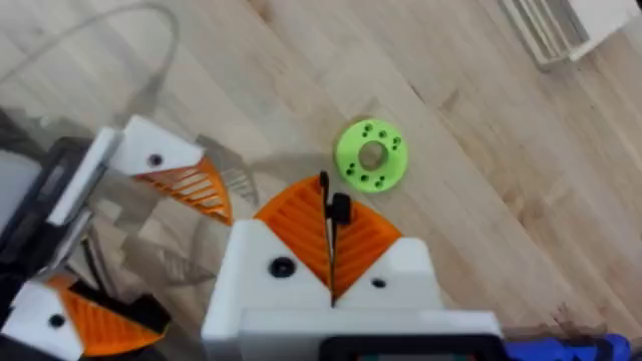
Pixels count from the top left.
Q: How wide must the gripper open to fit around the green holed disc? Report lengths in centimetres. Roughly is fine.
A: 9
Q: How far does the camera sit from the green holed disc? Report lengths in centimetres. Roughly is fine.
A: 46
